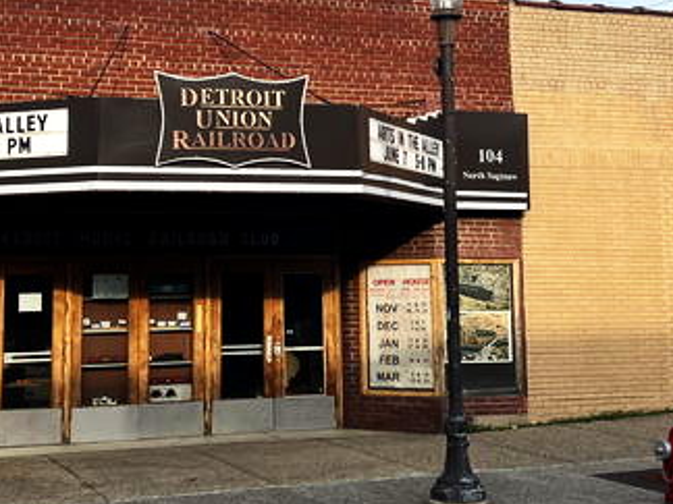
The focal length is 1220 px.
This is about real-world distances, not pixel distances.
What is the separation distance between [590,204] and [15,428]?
7839 millimetres

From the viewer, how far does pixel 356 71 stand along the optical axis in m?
15.0

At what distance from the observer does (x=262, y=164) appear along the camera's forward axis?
40.1 feet

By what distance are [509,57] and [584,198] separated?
2.11m

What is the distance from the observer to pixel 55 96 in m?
13.7

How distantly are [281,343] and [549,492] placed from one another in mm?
4955

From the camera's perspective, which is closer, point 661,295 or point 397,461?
point 397,461

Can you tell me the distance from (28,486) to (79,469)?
3.20 ft

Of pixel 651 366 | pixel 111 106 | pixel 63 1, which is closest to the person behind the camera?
pixel 111 106

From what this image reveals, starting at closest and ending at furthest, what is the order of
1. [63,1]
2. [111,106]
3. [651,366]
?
[111,106], [63,1], [651,366]

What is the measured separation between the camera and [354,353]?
15439 mm

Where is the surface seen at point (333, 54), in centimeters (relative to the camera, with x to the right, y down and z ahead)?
(-4, -243, 1490)

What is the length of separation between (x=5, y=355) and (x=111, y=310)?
4.39ft

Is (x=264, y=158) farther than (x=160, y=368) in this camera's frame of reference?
No

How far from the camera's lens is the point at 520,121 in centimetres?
1563

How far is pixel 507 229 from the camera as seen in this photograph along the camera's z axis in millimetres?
15667

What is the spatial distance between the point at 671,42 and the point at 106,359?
8770 millimetres

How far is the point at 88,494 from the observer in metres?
11.2

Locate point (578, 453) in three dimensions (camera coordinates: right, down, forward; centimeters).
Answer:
(258, 214, 1349)

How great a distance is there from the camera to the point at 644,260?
16584 mm

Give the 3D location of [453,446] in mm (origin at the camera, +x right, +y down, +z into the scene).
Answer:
(967, 1613, 10402)

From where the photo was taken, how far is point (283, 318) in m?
15.3
